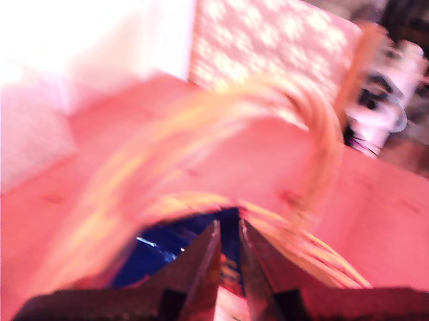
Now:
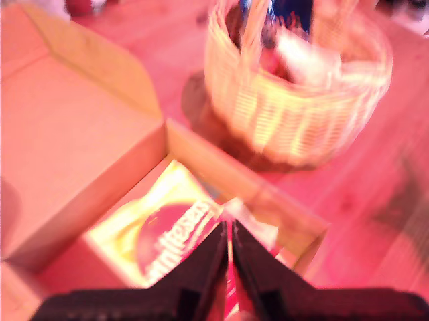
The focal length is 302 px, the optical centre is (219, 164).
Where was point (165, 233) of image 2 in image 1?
out of view
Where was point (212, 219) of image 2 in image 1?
out of view
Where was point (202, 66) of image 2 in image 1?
hidden
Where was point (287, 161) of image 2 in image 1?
out of view
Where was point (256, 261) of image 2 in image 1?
on the gripper
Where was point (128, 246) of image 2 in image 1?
out of view
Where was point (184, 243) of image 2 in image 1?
out of view
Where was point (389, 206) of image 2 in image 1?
out of view
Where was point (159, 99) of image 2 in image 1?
out of view
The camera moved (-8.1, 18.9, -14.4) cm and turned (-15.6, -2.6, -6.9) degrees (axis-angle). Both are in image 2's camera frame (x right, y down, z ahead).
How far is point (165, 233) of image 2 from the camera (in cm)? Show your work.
In image 1: out of view, so can't triangulate
Depth by eye ≈ 30.5 cm
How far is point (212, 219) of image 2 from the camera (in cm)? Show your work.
In image 1: out of view, so can't triangulate
Depth by eye ≈ 31.5 cm
